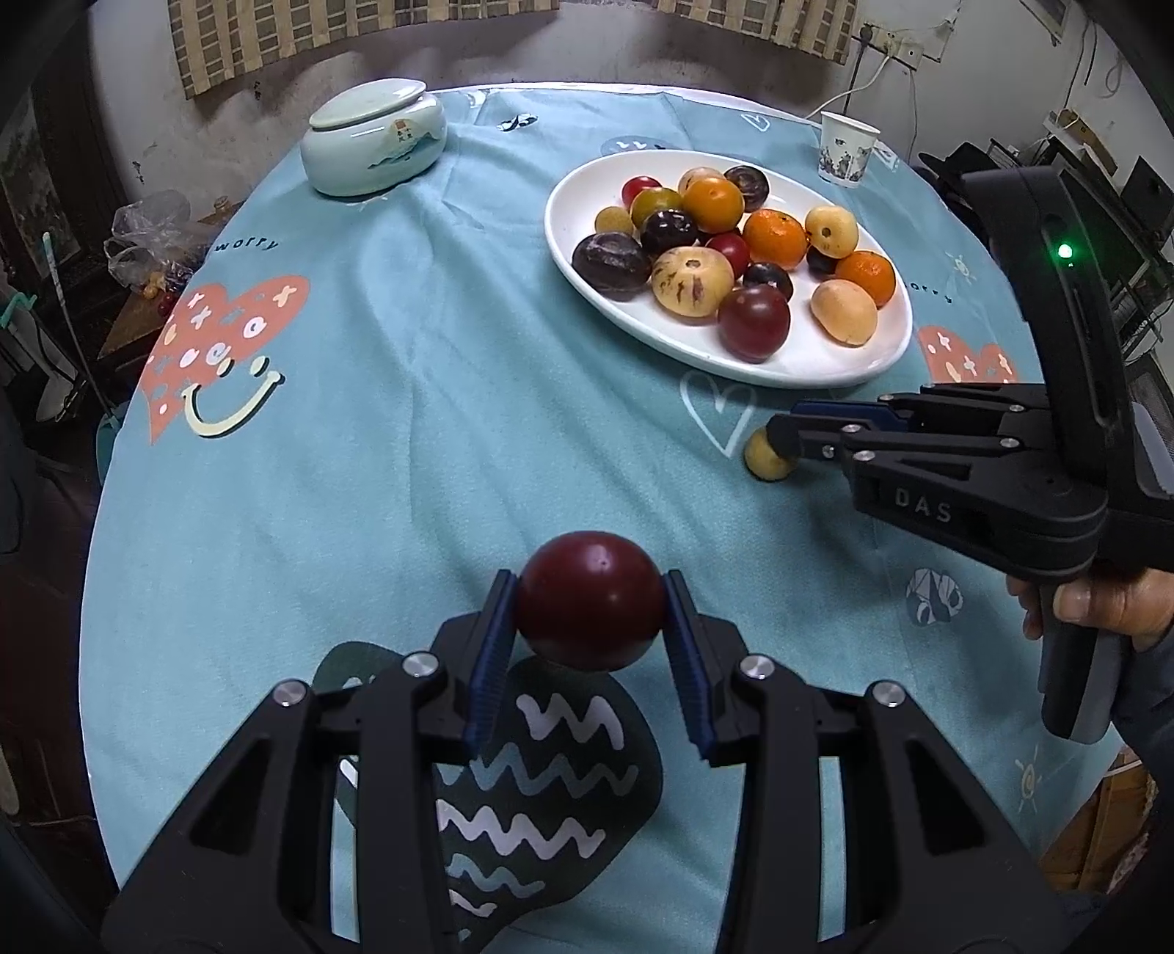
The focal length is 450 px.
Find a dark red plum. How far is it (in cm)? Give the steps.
Location: (591, 599)
Edge pixels: (514, 601), (666, 601)
Apparent size = 666 - 514 = 152 px
Real size ~ 3.8 cm
Depth = focal length * real size / apparent size = 450 * 3.8 / 152 = 11.2 cm
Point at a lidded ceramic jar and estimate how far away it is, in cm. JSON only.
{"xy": [375, 140], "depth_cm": 25.7}
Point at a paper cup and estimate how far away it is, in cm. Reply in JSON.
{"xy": [848, 158], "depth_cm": 34.9}
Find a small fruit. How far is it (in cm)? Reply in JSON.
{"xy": [764, 456], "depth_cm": 19.5}
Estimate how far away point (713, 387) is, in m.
0.228
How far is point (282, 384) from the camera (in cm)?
20.7
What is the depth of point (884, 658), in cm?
16.8
